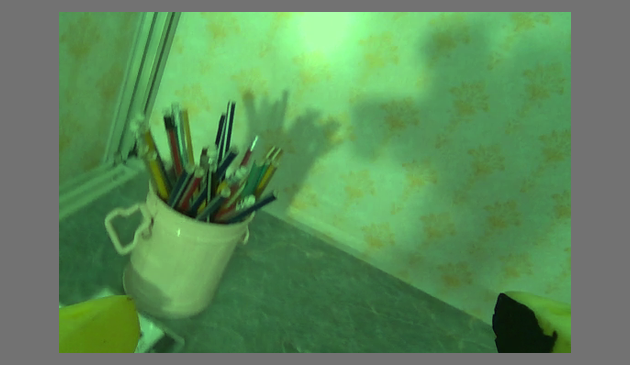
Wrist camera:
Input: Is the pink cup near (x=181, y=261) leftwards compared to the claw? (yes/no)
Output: Yes.
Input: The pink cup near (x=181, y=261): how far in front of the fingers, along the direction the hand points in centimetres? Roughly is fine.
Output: Still 17 centimetres.
